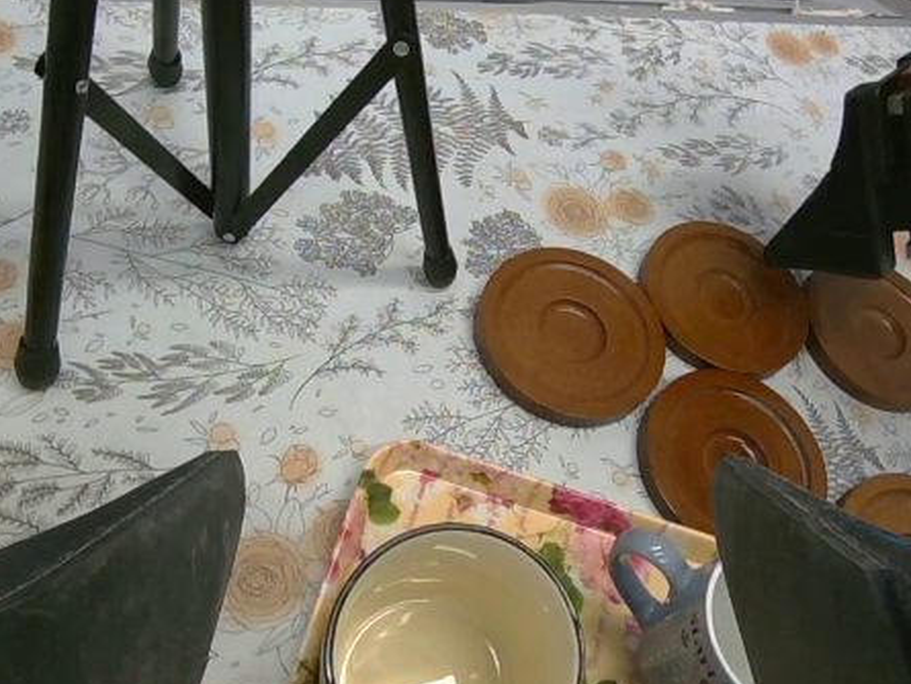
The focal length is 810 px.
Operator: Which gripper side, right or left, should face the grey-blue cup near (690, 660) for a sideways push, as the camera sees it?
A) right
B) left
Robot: A
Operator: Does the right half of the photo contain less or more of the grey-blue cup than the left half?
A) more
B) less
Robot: A
